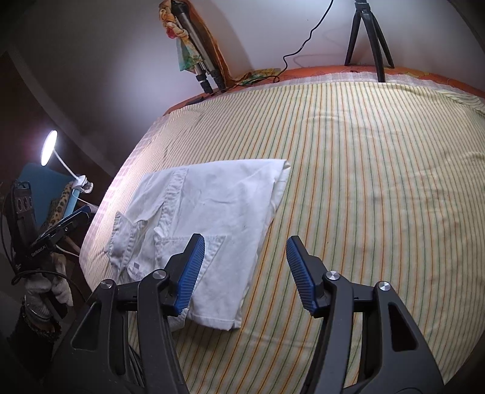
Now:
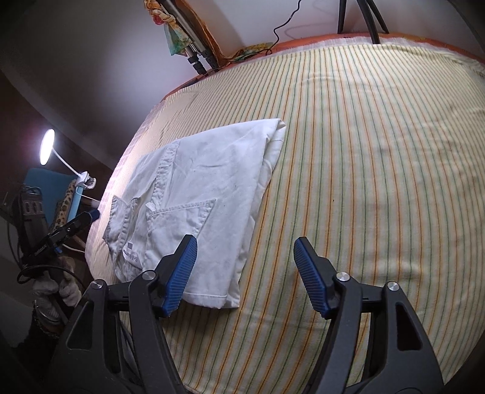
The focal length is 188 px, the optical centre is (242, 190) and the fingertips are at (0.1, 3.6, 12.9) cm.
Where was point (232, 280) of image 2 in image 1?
[239, 307]
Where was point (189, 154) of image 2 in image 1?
[198, 185]
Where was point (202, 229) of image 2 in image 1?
[212, 261]
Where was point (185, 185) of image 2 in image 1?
[194, 217]
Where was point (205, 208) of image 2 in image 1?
[215, 243]
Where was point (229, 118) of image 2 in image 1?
[235, 148]
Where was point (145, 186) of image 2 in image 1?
[150, 207]
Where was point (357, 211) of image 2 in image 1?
[347, 253]
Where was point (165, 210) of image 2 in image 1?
[175, 239]
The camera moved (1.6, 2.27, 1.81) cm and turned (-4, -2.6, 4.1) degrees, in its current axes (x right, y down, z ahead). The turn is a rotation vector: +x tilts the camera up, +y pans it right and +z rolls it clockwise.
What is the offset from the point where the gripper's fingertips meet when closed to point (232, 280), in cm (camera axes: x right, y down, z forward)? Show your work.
Match in image 1: (239, 307)
Lens distortion: large, but it mostly cancels out here
Corrected for the turn = (239, 307) rotated by (4, 2.6, -4.1) degrees = (255, 289)
Shift in x = 255 - 232 = 23 px
Pixels from centre = 255 - 242 = 13 px
Depth = (focal length · move right - pixels from centre · move ahead) / shift = (188 · 1.6 - 13 · 1.81) / 23 = (300.8 - 23.53) / 23 = 277.27 / 23 = 12.1 cm
Right of the camera ≈ -0.7 cm
Down from the camera ≈ 6.3 cm
Offset = (right, down, depth) - fingertips = (-0.7, 6.3, 12.1) - (0.1, 3.6, 12.9) = (-0.8, 2.7, -0.8) cm
Would closing now pinch that exact spot? no
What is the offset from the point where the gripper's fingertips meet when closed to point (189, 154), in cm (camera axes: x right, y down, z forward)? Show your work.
Match in image 1: (198, 185)
Lens distortion: too large to triangulate
Depth ≈ 20.8 cm
Right of the camera ≈ -6.1 cm
Down from the camera ≈ -4.2 cm
Offset = (right, down, depth) - fingertips = (-6.1, -4.2, 20.8) - (0.1, 3.6, 12.9) = (-6.2, -7.8, 7.9) cm
Would closing now pinch that exact spot? no
